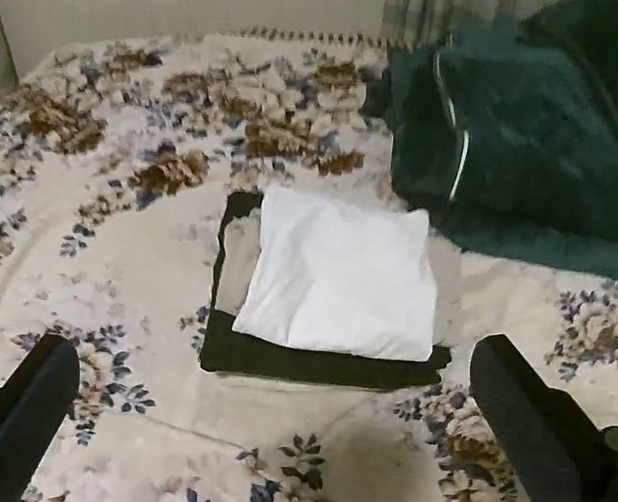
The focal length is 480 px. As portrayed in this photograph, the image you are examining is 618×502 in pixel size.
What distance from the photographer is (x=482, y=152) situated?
0.758 metres

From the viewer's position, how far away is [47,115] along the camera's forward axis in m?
0.973

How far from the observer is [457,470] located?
0.570 meters

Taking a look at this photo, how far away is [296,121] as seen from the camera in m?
1.002

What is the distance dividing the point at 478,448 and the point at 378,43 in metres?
1.090

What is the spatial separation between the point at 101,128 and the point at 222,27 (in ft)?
2.305

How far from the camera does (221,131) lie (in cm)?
96.6

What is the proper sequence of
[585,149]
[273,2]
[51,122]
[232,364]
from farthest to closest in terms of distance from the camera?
[273,2], [51,122], [585,149], [232,364]

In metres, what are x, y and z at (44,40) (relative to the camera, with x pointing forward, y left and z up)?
(1.458, 0.987, 0.769)

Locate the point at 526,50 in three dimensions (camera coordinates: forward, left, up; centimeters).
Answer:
(86.3, -46.7, 40.1)

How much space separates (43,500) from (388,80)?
3.448 ft

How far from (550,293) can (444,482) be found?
1.248 ft

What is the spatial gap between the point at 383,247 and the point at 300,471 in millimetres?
302

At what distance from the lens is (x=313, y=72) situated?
3.698ft

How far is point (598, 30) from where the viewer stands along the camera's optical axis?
2.733ft

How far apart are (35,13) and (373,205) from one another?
4.762 feet

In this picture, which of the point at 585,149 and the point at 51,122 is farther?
the point at 51,122

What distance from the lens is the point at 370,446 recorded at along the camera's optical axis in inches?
23.11

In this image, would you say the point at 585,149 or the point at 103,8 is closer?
the point at 585,149

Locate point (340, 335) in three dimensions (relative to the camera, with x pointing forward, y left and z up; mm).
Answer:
(531, -36, -95)

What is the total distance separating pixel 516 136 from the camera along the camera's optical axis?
2.486 feet

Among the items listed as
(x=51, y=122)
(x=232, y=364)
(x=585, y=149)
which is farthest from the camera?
(x=51, y=122)

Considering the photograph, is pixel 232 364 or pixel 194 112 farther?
pixel 194 112
